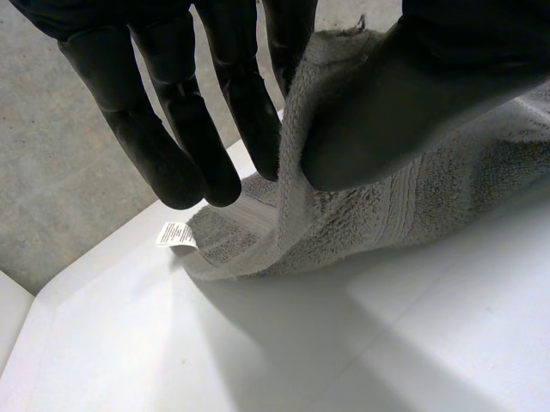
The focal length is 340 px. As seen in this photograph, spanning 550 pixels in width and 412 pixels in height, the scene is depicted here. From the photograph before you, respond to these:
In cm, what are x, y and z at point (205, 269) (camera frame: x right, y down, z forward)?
(-6.5, 5.6, 31.2)

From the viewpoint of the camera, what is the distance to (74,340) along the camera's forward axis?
1.187 ft

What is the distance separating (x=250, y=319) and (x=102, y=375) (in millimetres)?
148

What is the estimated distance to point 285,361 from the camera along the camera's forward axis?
0.632 feet

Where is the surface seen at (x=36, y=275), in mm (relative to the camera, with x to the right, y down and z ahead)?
(-421, 118, 589)

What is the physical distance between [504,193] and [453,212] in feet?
0.109

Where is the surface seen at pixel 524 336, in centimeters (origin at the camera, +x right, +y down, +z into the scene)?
(10.4, 5.4, 14.0)

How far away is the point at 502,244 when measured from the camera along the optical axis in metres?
0.183

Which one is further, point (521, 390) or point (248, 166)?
point (248, 166)

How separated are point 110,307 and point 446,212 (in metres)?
0.355

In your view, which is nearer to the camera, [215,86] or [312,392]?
[312,392]

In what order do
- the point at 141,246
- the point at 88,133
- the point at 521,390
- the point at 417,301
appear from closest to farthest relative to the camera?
the point at 521,390 < the point at 417,301 < the point at 141,246 < the point at 88,133

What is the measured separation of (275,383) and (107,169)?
53.2 cm

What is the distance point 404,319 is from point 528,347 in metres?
0.053

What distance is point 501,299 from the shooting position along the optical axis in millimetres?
158

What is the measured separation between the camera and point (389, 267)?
0.685 ft

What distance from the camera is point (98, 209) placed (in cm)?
60.5

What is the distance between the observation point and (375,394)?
0.152 m

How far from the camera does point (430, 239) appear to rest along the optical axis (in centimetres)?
20.3

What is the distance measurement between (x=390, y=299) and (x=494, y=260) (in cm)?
5.8

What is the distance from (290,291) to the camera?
239 millimetres

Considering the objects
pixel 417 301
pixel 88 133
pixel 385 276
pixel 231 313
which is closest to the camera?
pixel 417 301

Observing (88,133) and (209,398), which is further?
(88,133)
